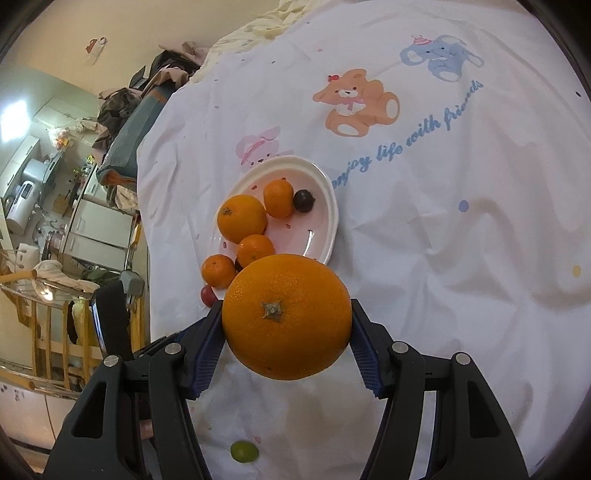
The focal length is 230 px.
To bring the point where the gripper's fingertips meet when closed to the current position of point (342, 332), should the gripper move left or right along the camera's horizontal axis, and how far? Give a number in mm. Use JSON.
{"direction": "right", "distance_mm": 23}

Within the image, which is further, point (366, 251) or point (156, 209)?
point (156, 209)

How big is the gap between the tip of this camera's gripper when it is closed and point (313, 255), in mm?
109

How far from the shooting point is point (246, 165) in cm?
34.6

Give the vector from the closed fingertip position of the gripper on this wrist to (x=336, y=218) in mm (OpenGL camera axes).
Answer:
(44, 61, -71)

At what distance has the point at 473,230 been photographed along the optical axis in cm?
13.8

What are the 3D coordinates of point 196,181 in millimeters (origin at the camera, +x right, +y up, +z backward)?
(-179, 127, -414)

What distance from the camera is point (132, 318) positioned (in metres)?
1.303

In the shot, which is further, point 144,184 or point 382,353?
point 144,184

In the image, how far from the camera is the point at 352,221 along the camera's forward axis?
0.206 meters

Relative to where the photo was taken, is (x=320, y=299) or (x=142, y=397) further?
(x=142, y=397)

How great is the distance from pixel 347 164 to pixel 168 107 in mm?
675

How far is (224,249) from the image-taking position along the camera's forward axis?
315 millimetres

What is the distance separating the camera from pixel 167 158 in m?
0.505

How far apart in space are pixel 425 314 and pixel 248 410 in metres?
0.215

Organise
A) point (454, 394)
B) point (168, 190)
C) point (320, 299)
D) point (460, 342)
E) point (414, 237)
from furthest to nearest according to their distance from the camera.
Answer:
1. point (168, 190)
2. point (414, 237)
3. point (460, 342)
4. point (320, 299)
5. point (454, 394)

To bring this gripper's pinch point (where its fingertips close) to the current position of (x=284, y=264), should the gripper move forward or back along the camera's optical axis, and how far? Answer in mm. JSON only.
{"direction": "back", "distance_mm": 28}

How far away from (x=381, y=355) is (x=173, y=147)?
2.121 ft

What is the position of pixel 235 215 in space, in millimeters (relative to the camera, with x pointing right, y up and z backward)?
(-60, 36, -259)

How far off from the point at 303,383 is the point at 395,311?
0.364 feet

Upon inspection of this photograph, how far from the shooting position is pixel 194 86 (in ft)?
1.953

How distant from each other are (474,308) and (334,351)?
0.414 feet

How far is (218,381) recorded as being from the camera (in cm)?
25.2

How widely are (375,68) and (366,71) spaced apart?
0.015m

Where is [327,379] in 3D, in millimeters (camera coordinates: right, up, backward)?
(36, -121, -179)

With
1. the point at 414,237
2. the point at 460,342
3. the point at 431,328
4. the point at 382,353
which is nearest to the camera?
the point at 382,353

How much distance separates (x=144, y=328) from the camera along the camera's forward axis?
1.267 meters
